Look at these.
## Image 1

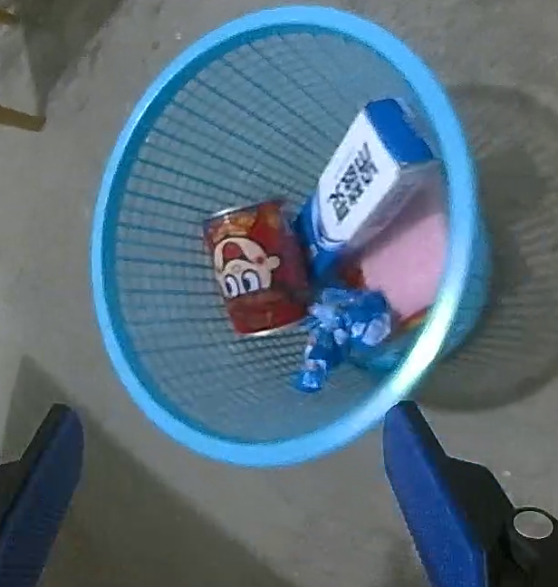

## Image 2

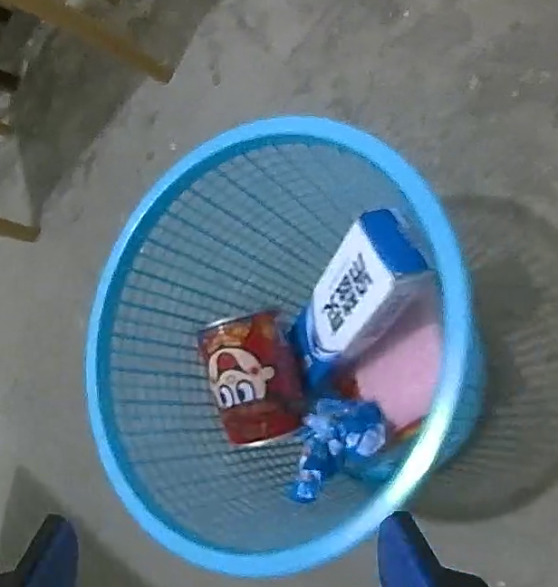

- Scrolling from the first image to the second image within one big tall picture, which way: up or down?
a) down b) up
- b
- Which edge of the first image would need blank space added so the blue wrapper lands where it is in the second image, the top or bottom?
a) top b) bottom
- a
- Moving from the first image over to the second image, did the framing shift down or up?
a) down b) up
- b
